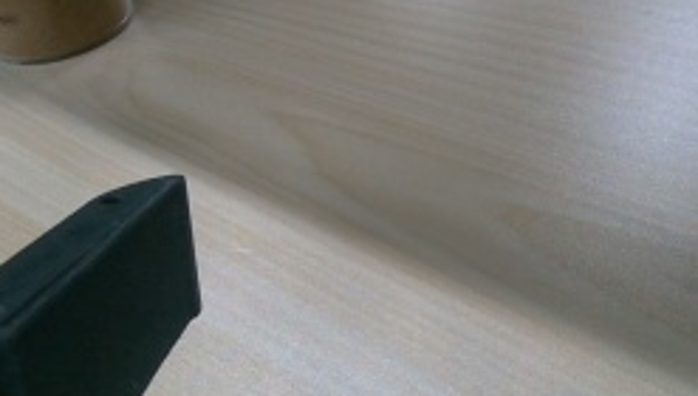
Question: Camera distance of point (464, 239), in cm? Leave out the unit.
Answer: 20

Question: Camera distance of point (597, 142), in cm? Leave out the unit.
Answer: 23

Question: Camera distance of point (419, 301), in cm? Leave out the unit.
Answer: 19

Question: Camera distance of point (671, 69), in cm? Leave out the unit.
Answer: 25

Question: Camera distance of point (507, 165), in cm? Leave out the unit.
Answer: 22

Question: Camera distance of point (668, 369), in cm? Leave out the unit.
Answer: 16

